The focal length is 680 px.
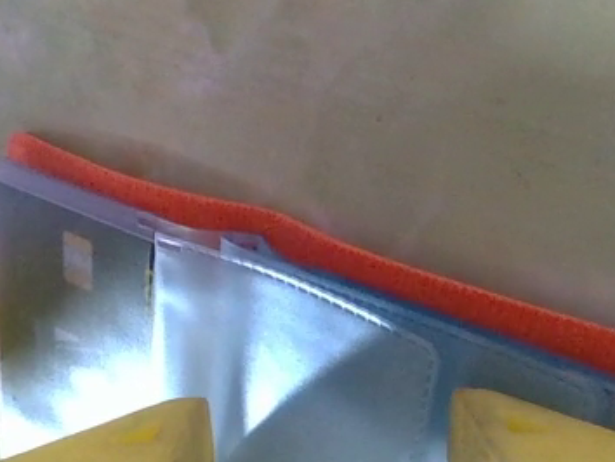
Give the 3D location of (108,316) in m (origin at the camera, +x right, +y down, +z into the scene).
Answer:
(-0.041, 0.017, 0.141)

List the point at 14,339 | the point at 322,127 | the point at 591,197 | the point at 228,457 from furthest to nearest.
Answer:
the point at 14,339 > the point at 228,457 > the point at 322,127 > the point at 591,197

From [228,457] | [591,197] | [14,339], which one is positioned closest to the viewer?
[591,197]

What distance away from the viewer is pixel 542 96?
0.087 m

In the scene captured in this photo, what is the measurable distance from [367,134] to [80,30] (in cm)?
6.9

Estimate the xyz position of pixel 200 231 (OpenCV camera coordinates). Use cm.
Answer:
(-1.9, 0.0, 12.3)

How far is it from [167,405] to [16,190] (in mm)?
85

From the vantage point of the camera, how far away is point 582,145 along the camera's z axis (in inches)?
3.39

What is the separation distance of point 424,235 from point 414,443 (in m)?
0.032

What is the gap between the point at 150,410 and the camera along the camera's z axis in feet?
0.289

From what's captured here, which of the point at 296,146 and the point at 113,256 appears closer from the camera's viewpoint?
the point at 296,146

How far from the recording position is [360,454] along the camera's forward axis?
0.368ft

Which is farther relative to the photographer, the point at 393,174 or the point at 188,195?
the point at 188,195

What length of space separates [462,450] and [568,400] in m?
0.016

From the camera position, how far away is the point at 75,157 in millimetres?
145

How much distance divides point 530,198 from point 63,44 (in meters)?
0.101

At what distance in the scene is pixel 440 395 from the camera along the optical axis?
101 millimetres

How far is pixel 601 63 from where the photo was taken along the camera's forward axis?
8.2cm

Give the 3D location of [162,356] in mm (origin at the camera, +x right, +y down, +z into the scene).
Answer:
(-28, 24, 134)

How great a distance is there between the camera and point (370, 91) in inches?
3.99

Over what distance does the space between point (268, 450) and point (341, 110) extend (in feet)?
0.202

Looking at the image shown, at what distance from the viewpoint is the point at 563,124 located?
0.087 metres
